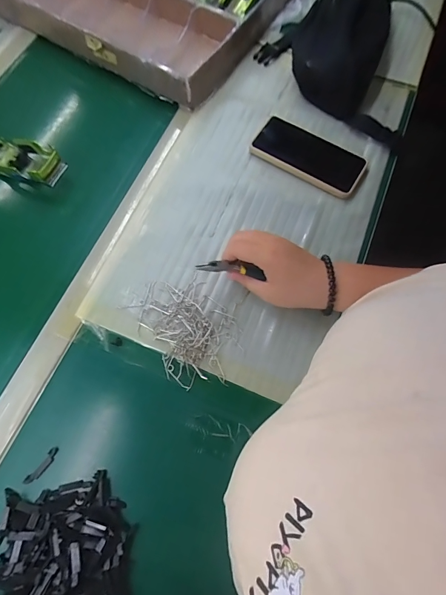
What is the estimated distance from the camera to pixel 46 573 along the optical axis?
13.18 inches

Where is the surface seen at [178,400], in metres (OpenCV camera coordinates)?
(-0.051, 0.118, 0.406)

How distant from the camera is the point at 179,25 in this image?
607 mm

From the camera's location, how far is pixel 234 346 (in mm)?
427

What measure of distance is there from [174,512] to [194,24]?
723 mm

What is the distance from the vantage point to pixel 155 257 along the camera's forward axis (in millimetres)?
466

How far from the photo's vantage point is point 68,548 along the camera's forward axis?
0.344 m

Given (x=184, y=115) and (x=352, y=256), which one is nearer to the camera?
(x=352, y=256)

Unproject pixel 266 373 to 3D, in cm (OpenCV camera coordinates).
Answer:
(5.1, 8.9, 41.2)

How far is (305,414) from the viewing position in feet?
0.910

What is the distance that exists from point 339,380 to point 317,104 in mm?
467

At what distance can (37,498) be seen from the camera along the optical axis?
36.7 cm

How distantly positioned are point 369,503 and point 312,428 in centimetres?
6.7

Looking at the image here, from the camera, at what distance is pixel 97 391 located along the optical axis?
16.21 inches

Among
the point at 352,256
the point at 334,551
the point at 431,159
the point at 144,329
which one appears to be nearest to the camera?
the point at 334,551

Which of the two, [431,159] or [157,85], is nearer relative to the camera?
[157,85]

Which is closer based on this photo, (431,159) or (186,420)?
(186,420)

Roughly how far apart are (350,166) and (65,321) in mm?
439

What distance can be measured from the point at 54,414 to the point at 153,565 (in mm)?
189

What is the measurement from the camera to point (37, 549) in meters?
0.349

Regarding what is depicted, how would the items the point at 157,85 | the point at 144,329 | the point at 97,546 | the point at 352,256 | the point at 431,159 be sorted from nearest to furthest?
the point at 97,546, the point at 144,329, the point at 352,256, the point at 157,85, the point at 431,159

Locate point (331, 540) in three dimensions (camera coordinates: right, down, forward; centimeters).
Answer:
(6.1, 13.7, 19.8)

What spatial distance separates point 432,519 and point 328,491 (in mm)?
61
